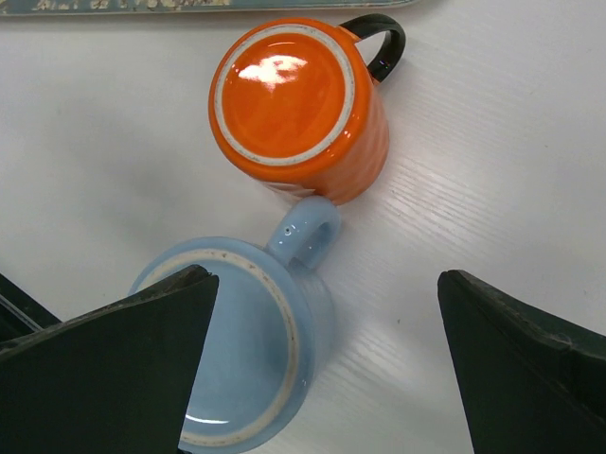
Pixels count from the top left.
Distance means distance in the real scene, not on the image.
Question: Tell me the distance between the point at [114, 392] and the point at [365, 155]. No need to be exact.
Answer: 16 centimetres.

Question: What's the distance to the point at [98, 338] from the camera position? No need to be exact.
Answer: 8 centimetres.

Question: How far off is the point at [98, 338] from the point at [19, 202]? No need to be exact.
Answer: 32 centimetres.

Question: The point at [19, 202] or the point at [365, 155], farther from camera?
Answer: The point at [19, 202].

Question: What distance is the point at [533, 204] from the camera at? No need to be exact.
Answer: 23 centimetres.

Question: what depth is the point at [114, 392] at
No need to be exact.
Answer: 8 centimetres.

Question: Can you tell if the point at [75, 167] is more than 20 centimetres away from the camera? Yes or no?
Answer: Yes.

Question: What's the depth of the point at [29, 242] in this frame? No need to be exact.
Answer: 33 centimetres.

